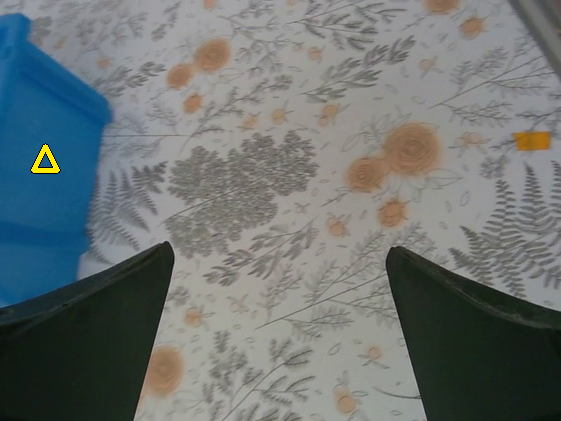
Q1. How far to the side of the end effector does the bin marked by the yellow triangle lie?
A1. Left by 20.5 cm

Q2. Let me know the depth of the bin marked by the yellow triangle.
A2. About 29.6 cm

